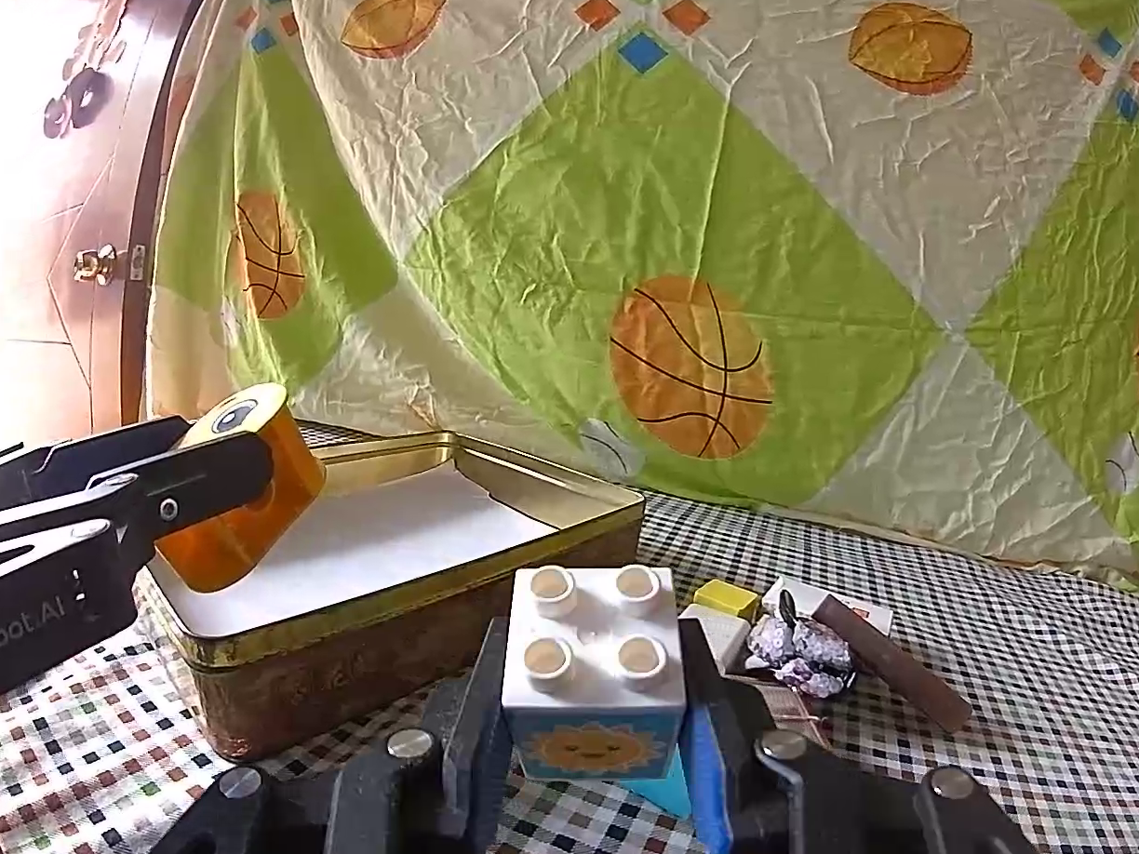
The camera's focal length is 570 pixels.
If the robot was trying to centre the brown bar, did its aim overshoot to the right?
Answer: no
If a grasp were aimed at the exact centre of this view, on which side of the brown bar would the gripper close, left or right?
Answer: left
